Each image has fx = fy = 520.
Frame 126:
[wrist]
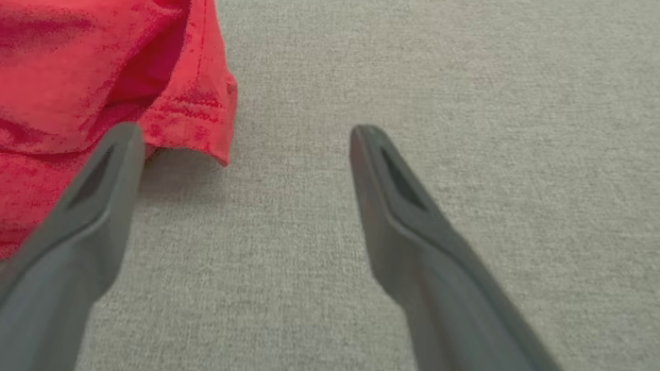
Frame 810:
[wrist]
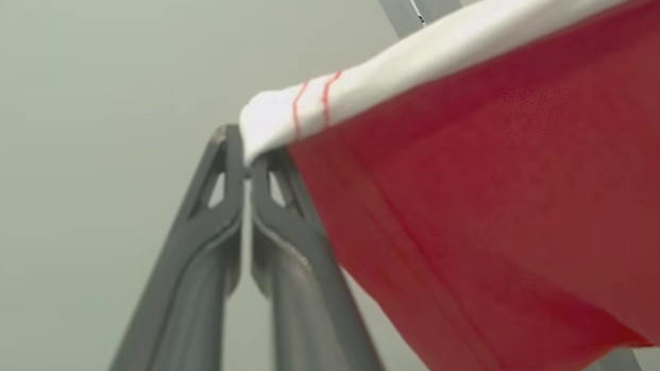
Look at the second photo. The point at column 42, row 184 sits 457 millimetres from the camera.
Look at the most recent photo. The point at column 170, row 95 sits 485 millimetres from the camera.
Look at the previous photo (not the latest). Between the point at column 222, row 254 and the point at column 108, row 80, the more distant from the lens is the point at column 222, row 254.
